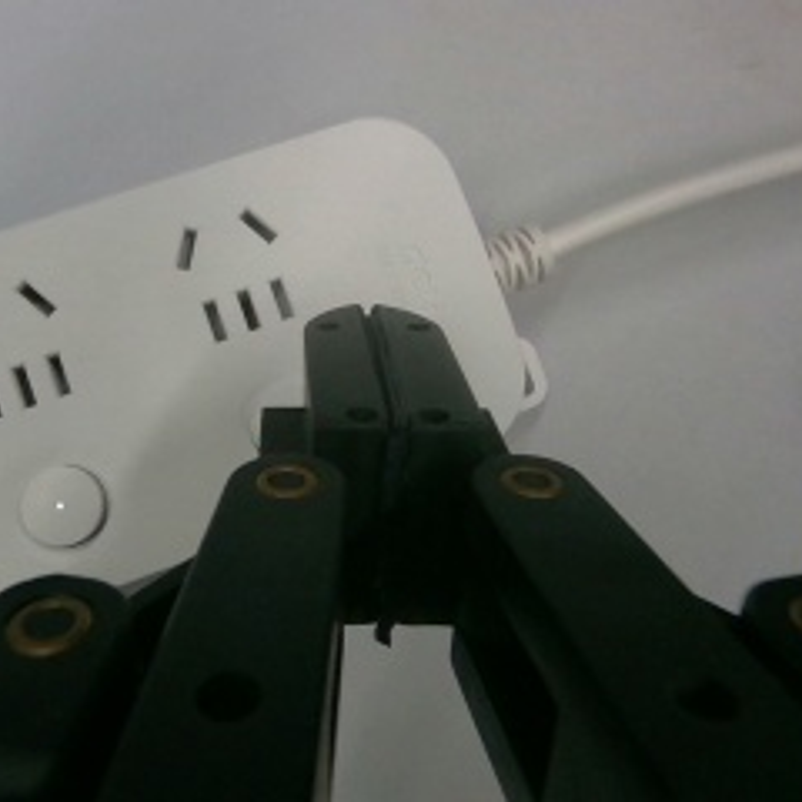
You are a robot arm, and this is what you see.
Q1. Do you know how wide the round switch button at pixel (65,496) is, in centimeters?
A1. 1.5 cm or so.

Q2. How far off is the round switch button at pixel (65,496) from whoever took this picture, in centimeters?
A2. Roughly 12.7 cm from the viewpoint.

